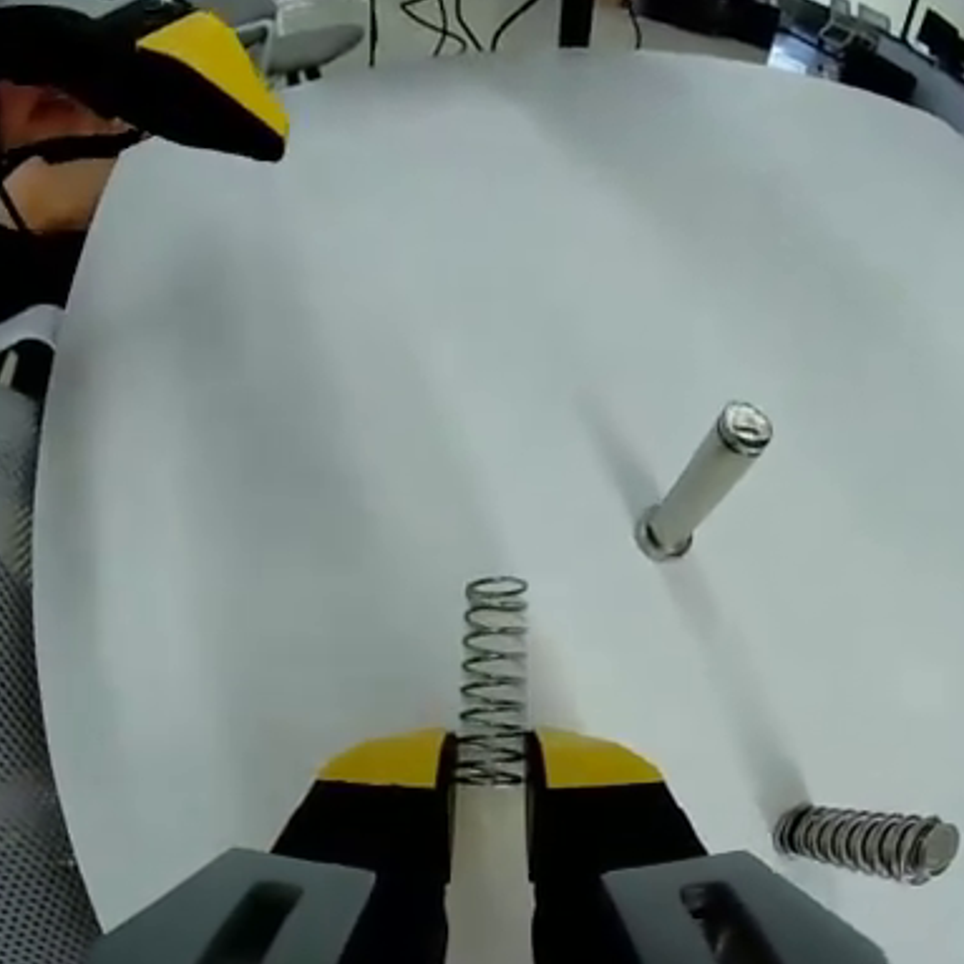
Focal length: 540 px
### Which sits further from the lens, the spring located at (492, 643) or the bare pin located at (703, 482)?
Looks like the spring.

